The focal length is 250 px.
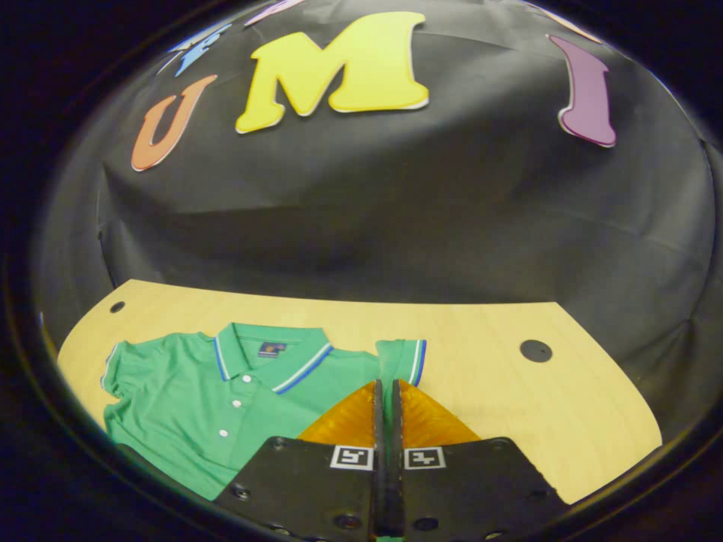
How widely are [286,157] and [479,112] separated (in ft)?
1.005

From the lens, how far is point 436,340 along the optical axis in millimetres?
321

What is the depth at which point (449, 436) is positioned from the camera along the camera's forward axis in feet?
0.234

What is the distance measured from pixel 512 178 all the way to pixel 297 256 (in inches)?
15.74

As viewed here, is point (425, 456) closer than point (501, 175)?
Yes

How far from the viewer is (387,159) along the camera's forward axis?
1.037ft

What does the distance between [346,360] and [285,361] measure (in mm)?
77

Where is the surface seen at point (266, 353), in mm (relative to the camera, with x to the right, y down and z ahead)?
(-129, 122, 288)

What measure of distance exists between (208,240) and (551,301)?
0.752 m

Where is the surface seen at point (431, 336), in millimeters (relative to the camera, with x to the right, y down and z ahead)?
(101, 110, 331)

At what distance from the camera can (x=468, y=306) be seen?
0.406 m

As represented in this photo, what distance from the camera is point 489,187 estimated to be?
30.8 centimetres

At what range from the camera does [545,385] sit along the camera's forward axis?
203 millimetres

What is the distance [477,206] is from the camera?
0.331m

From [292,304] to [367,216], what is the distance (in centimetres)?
22.5

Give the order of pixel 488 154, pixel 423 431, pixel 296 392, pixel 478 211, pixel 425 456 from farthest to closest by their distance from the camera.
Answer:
1. pixel 478 211
2. pixel 488 154
3. pixel 296 392
4. pixel 423 431
5. pixel 425 456

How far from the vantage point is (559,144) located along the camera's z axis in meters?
0.224

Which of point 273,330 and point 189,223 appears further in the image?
point 189,223

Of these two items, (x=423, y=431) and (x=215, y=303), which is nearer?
(x=423, y=431)

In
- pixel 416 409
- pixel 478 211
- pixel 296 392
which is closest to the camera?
pixel 416 409

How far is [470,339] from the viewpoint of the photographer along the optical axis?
316 mm

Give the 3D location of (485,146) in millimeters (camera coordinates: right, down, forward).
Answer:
(171, -209, 271)

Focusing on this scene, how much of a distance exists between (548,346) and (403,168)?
1.248 ft
